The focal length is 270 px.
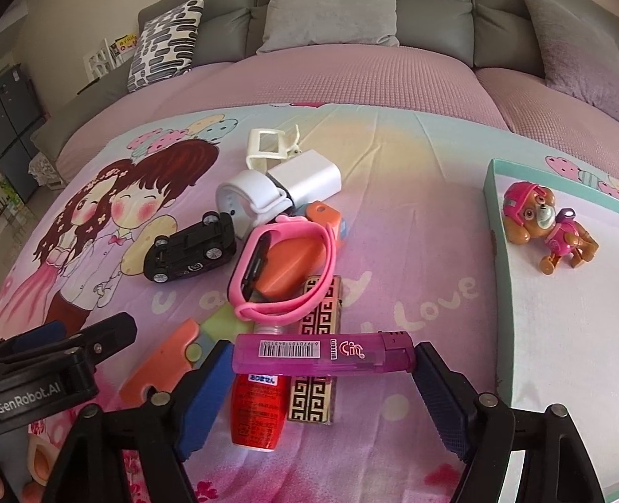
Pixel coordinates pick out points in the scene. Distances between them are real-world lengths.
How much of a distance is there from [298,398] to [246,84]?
0.548 meters

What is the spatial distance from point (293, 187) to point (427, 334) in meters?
0.128

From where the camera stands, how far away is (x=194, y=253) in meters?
0.169

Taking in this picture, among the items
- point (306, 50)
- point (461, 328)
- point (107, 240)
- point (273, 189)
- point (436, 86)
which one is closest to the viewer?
point (461, 328)

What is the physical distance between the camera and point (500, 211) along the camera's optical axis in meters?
0.134

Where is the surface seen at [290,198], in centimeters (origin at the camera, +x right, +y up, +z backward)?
(-1.4, 3.8, -19.1)

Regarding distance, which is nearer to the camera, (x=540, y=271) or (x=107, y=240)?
(x=540, y=271)

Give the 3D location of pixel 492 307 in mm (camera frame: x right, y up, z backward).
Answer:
(108, -31, -132)

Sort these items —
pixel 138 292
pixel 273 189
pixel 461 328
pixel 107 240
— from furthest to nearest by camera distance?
pixel 107 240
pixel 138 292
pixel 273 189
pixel 461 328

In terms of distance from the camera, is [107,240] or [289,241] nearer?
[289,241]

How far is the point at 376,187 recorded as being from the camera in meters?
0.206

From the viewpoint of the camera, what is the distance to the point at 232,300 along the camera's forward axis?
0.132 metres

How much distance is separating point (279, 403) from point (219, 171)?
0.714 ft

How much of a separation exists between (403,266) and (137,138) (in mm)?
470

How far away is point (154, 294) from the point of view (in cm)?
17.9

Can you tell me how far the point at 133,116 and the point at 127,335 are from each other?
30.67 inches

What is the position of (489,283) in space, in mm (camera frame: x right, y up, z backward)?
(110, -18, -141)

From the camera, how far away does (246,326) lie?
14.2 centimetres

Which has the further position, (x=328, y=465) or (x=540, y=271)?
(x=540, y=271)

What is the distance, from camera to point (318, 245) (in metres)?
0.160

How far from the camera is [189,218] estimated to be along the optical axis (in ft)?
0.724

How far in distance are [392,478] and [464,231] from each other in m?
0.159

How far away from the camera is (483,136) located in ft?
0.787
